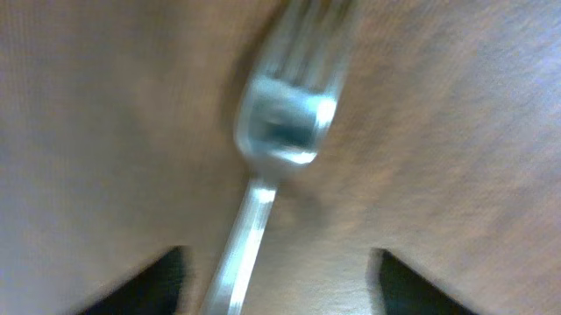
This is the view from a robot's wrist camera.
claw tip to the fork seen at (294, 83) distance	6.0 cm
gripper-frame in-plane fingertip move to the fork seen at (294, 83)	right: 0.6 cm, up: 5.4 cm
